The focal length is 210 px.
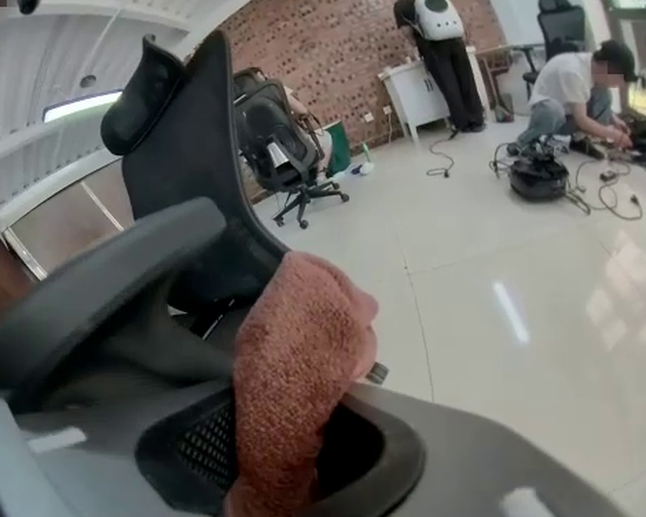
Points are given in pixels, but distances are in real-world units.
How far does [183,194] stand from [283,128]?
1.109 metres

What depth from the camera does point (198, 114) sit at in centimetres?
30.8

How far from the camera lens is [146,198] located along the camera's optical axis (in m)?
0.404

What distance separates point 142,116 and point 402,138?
2.683m

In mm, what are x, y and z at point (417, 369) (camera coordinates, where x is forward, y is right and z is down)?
(516, 268, 297)

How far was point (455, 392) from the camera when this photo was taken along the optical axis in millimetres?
427

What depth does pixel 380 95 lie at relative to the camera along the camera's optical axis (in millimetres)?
2116

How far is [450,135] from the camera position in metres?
1.776

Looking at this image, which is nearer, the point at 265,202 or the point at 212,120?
the point at 212,120

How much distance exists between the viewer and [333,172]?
7.020 feet

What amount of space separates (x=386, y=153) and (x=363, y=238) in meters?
1.506

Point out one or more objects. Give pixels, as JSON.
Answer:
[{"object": "cloth", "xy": [296, 358]}]

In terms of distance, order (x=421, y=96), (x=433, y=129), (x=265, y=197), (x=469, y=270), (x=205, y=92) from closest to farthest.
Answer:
(x=205, y=92) → (x=469, y=270) → (x=421, y=96) → (x=433, y=129) → (x=265, y=197)

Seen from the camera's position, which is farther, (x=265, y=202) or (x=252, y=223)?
(x=265, y=202)

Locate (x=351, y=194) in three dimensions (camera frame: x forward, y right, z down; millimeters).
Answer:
(1640, 230, -508)

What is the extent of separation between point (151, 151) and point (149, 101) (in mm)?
123

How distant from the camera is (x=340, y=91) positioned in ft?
6.968

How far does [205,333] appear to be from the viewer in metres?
0.336
